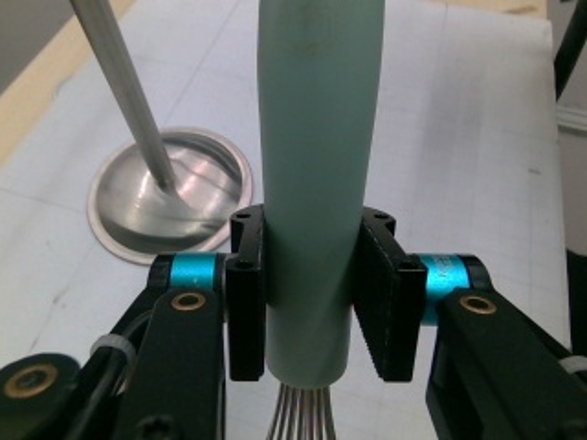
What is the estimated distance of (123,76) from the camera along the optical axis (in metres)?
0.236

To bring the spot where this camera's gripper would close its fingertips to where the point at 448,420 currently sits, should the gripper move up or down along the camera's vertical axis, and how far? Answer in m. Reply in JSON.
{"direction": "down", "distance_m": 0.025}

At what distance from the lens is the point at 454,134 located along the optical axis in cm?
39.5

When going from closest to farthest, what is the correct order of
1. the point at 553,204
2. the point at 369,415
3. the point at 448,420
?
the point at 448,420, the point at 369,415, the point at 553,204

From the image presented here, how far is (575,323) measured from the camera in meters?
0.424

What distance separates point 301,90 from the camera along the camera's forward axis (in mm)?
70

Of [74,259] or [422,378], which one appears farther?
[74,259]

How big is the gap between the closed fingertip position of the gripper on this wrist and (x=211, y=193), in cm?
25.0

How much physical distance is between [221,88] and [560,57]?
382 millimetres

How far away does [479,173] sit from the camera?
372 mm

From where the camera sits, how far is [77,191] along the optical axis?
1.162 ft

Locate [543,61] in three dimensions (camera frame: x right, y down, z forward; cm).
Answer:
(27.3, -17.4, 44.9)

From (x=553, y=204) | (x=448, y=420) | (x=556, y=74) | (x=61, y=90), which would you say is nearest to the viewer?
(x=448, y=420)

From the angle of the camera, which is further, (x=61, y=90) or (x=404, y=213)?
(x=61, y=90)

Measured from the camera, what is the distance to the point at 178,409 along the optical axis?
0.153 feet

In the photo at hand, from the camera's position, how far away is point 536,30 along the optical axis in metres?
0.477

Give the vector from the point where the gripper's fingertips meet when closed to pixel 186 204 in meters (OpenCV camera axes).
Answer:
(-0.097, -0.021, 0.230)

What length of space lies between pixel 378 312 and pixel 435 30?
491mm

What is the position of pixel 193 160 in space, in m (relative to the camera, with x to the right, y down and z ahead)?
(-0.094, -0.055, 0.366)

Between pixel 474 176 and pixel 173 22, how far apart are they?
0.388 m

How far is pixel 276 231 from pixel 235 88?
14.77 inches

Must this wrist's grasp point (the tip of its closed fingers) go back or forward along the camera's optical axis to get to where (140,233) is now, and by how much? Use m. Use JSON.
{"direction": "forward", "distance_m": 0.215}

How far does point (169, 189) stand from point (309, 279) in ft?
0.952

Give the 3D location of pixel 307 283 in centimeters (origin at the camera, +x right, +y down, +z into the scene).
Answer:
(0.3, 1.3, 8.3)

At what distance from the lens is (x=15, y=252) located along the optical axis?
0.323 metres

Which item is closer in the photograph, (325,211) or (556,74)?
(325,211)

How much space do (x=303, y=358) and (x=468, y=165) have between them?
337mm
